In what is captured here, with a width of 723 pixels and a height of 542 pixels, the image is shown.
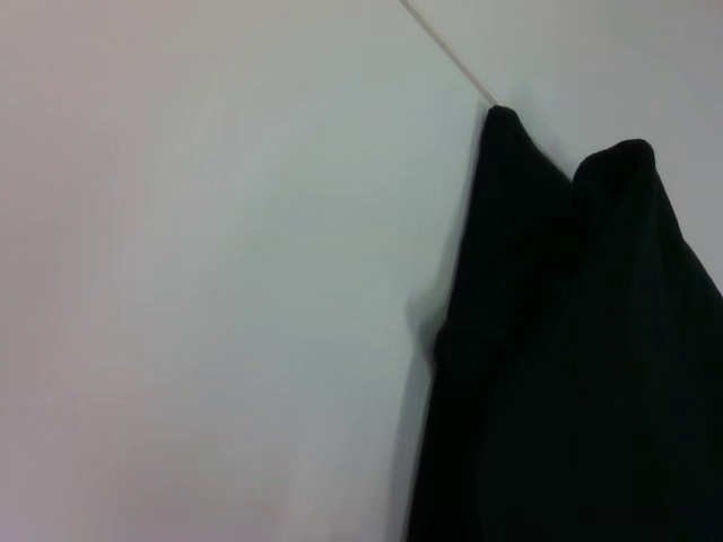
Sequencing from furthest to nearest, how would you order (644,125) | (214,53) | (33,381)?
1. (644,125)
2. (214,53)
3. (33,381)

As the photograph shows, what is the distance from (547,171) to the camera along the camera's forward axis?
30.1 centimetres

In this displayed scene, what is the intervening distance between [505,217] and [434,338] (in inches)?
2.60

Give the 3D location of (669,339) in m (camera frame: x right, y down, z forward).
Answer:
(0.123, 0.025, 0.270)

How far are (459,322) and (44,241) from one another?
127 millimetres

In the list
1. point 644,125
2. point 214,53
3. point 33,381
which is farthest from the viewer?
point 644,125

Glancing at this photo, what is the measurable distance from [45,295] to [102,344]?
0.016 meters

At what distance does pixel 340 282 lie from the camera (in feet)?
0.678

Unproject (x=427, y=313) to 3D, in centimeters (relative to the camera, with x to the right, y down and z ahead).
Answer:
(2.5, 1.3, 23.1)

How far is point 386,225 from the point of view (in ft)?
0.751

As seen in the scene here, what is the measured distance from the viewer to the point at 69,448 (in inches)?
5.55

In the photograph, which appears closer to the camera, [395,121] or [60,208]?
[60,208]

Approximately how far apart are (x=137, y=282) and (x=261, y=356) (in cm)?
3.8

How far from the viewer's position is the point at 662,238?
0.906ft

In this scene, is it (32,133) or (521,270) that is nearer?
(32,133)

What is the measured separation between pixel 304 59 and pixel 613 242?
128 mm

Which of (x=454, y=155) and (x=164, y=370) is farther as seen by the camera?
(x=454, y=155)

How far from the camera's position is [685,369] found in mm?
277

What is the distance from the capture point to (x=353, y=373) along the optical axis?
0.200m

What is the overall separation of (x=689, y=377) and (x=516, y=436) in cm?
11.1

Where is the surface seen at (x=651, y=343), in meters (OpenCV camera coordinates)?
(0.109, 0.025, 0.254)

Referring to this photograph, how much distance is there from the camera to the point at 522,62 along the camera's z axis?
1.071 feet

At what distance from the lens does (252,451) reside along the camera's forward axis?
0.170 m
